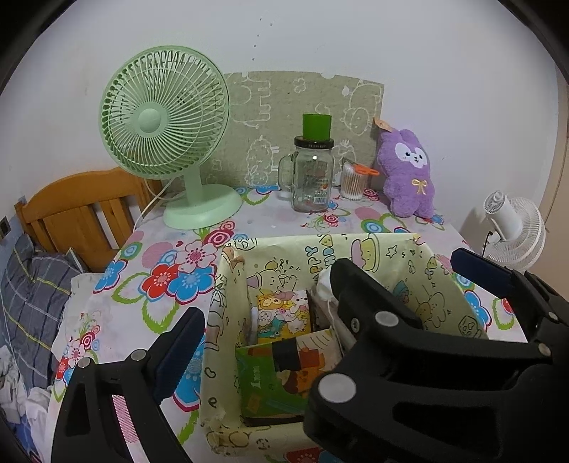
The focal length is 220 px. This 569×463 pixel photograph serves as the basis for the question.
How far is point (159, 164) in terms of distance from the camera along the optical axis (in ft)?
0.879

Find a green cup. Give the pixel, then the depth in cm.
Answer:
(316, 126), 32.9 cm

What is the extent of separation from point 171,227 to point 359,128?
473mm

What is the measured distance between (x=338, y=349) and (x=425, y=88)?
61.7 cm

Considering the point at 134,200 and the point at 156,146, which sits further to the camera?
the point at 134,200

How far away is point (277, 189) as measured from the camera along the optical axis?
0.506 metres

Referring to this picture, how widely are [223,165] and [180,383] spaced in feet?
1.537

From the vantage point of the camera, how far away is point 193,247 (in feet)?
1.100

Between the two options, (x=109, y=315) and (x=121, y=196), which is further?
(x=121, y=196)

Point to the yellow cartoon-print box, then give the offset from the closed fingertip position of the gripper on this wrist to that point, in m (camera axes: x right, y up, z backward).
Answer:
(359, 256), offset (0.070, 0.027, -0.070)

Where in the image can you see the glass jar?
(313, 175)

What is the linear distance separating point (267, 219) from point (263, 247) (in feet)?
0.736

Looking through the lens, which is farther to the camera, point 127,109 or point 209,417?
point 127,109

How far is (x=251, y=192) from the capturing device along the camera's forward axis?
493 mm

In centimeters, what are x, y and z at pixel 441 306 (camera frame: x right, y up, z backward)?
(13.7, -5.1, -15.4)

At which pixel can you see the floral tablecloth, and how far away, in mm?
(156,263), 303 mm

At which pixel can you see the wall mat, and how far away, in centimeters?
(305, 103), 40.9 centimeters

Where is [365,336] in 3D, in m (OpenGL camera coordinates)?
(0.022, -0.025, -0.056)

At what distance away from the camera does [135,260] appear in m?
0.307

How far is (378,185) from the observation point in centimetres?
50.2

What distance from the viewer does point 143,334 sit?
0.676ft

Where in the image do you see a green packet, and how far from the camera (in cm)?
(270, 381), 12.0 cm

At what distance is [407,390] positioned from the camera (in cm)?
3.7
